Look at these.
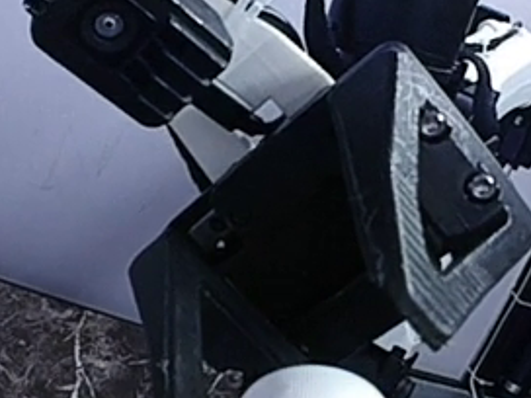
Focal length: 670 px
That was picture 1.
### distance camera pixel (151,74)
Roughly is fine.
~18 cm

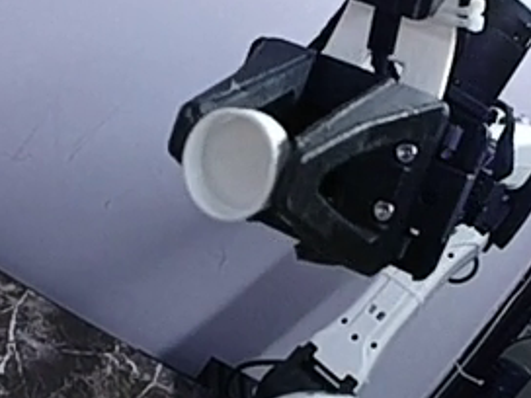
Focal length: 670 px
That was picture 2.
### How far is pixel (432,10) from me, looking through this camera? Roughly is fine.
~23 cm

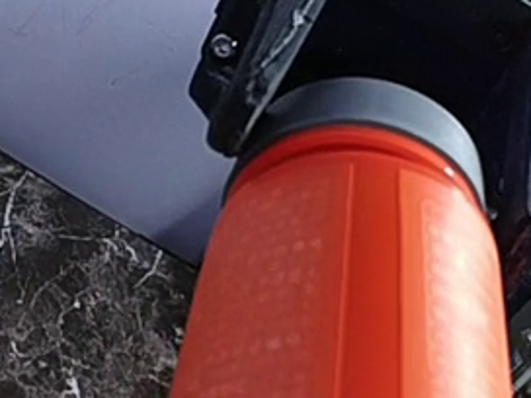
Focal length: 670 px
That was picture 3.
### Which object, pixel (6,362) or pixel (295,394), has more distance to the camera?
pixel (6,362)

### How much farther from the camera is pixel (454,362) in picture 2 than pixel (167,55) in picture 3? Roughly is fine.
13 cm

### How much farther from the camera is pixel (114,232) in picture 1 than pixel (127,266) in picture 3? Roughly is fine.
12 cm

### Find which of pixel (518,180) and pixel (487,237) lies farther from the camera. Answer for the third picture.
pixel (518,180)

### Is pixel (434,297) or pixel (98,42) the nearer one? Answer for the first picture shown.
pixel (434,297)

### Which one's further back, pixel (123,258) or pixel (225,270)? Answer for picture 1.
pixel (123,258)

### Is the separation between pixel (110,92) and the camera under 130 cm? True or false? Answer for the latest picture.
true

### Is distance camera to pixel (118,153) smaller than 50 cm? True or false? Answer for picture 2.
false

